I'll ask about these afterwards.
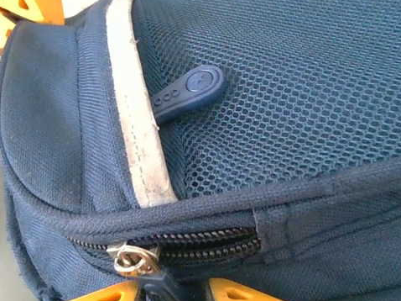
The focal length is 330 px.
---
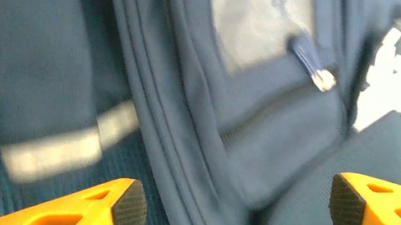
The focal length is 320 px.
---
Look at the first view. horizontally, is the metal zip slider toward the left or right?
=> Left.
